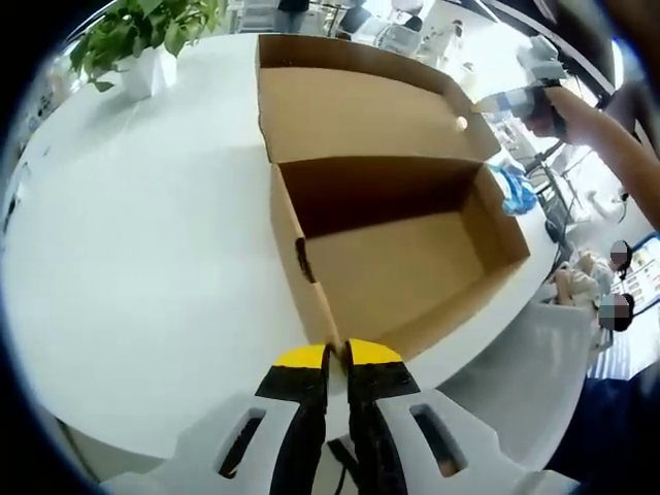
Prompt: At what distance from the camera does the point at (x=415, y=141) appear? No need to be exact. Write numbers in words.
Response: Two hundred four millimetres

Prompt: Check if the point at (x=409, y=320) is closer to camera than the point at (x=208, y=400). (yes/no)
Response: No

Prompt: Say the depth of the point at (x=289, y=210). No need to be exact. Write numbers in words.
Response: One hundred twenty-four millimetres

